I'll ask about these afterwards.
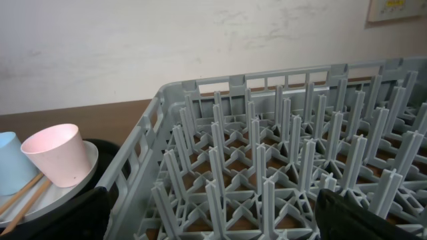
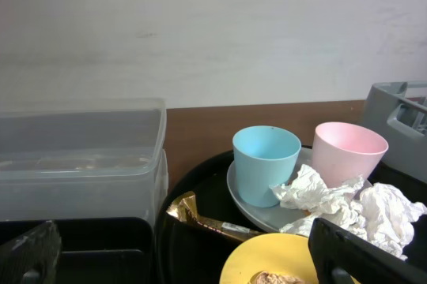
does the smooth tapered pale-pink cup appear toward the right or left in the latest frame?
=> Right.
